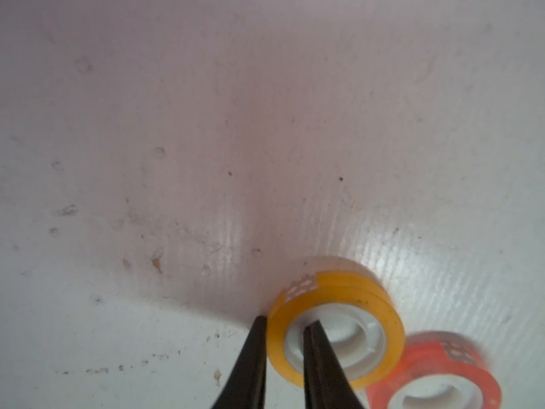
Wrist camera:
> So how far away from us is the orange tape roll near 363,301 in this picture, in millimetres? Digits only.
84
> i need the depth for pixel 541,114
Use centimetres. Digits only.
6.1
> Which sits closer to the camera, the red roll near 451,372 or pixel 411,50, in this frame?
pixel 411,50
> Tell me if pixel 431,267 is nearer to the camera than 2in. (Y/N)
N
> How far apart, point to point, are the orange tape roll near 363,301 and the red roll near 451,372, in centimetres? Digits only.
5.0
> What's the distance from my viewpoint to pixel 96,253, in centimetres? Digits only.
9.2
